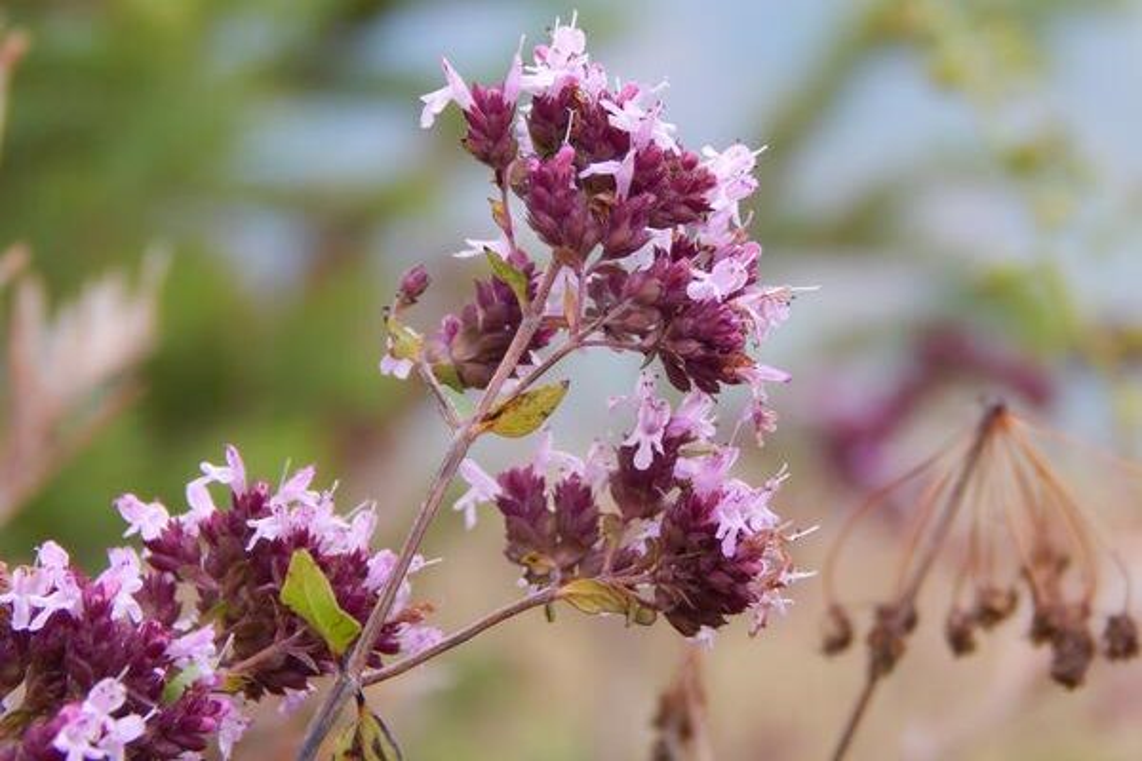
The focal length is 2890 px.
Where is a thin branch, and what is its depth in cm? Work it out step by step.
Location: (461, 636)
Edge pixels: (362, 685), (556, 590)
Span in the image = sqrt((556 - 362)^2 + (685 - 590)^2) = 216 px
Real span ≈ 1.8 cm
Distance = focal length * real span / span in the image = 2890 * 1.8 / 216 = 24.1 cm
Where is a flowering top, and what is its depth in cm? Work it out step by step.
Location: (632, 301)
Edge pixels: (552, 33), (684, 632)
Span in the image = sqrt((684 - 552)^2 + (632 - 33)^2) = 613 px
Real span ≈ 5.0 cm
Distance = focal length * real span / span in the image = 2890 * 5.0 / 613 = 23.6 cm
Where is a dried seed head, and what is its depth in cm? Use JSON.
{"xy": [1072, 645], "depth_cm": 28.0}
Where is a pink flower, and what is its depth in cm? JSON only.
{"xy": [648, 423], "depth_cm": 23.0}
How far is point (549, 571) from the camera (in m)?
0.24
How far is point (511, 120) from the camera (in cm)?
24.2
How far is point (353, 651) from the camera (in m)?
0.23
